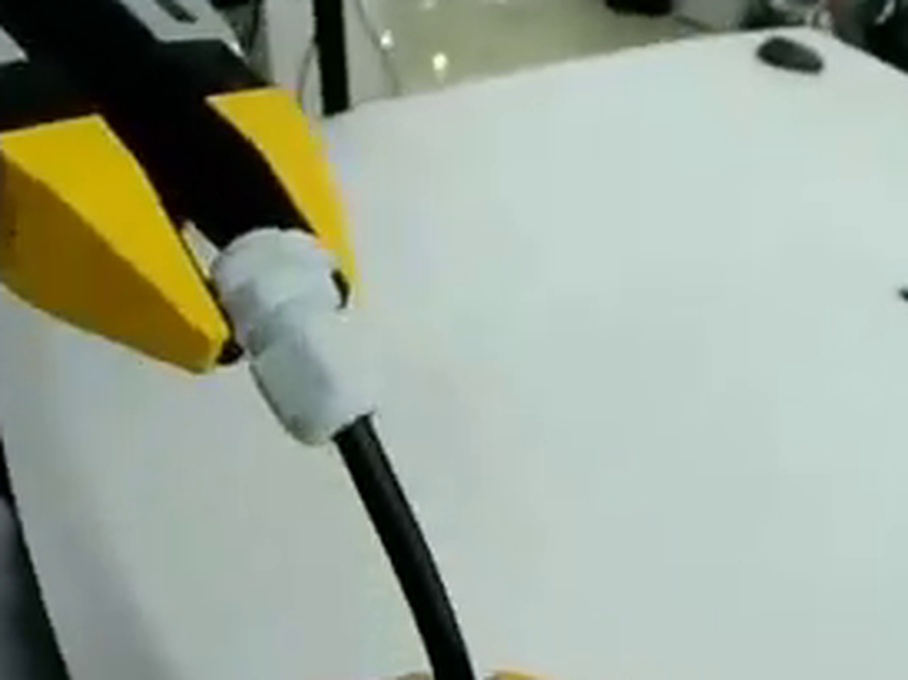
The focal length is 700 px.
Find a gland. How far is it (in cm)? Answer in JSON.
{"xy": [289, 333], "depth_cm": 9.8}
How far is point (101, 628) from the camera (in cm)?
26.2
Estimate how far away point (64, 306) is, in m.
0.100
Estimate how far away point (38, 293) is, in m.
0.101
